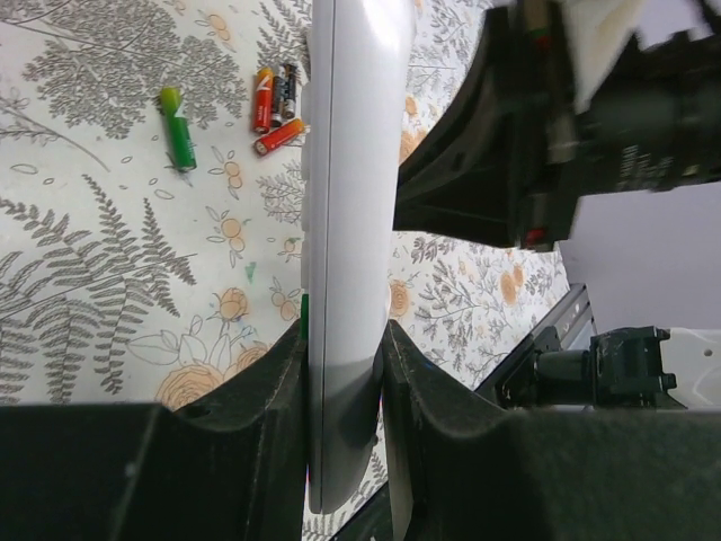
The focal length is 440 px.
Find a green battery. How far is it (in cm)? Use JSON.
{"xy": [171, 100], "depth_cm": 23.0}
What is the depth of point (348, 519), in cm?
28.1
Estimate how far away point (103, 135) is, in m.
0.21
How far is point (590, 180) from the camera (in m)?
0.17
